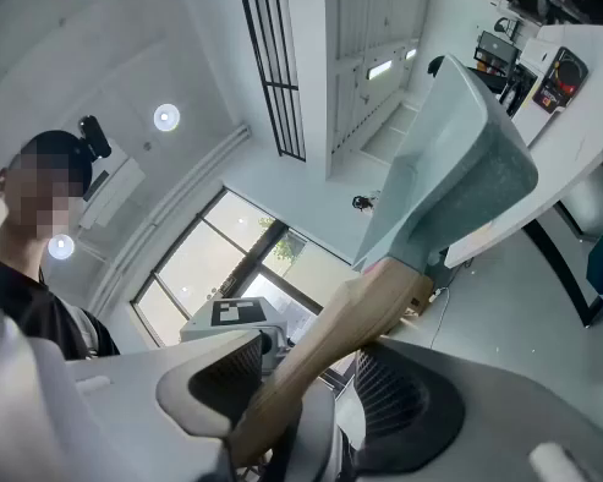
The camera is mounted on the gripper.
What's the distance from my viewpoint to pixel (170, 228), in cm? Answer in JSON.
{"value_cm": 351.2}
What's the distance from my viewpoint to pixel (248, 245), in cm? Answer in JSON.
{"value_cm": 346.0}
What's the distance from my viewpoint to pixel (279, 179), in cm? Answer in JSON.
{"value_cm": 369.4}
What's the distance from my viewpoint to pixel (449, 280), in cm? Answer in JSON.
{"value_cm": 165.4}
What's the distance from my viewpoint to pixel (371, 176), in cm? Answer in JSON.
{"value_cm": 346.3}
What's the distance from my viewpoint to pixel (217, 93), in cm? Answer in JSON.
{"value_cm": 295.0}
